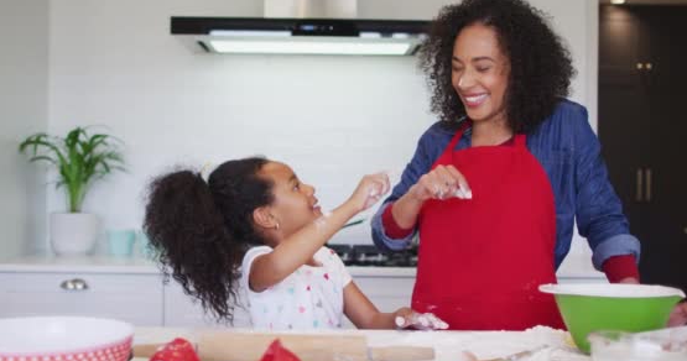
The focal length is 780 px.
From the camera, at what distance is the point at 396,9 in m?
3.09

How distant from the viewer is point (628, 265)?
151 centimetres

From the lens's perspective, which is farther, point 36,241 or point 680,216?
point 680,216

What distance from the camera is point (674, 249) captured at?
5.11 metres

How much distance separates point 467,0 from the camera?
1797 millimetres

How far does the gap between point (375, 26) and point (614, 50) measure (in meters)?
3.01

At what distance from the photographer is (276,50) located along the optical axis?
2.97 metres

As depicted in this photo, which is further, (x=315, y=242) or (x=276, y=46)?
(x=276, y=46)

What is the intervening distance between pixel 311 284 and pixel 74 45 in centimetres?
194

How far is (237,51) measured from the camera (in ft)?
9.92

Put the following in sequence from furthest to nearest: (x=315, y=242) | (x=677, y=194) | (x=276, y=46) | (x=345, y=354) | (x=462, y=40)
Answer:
(x=677, y=194) → (x=276, y=46) → (x=462, y=40) → (x=315, y=242) → (x=345, y=354)

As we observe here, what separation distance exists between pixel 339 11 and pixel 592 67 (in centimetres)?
100

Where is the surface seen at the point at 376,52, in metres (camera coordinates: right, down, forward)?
(0.13, -0.50, 3.04)

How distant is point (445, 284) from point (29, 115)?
1991 millimetres

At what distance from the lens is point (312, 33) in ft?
8.79

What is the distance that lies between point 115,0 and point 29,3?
34 centimetres

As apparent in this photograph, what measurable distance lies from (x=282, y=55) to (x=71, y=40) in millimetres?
849

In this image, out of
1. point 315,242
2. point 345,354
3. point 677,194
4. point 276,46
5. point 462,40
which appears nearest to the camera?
point 345,354

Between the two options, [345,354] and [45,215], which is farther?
[45,215]

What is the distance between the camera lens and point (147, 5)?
311cm

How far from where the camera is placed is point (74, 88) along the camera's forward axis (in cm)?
313

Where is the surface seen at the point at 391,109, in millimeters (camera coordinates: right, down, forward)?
(194, -286, 3147)

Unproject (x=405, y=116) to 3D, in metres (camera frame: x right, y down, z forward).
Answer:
(0.25, -0.26, 3.15)
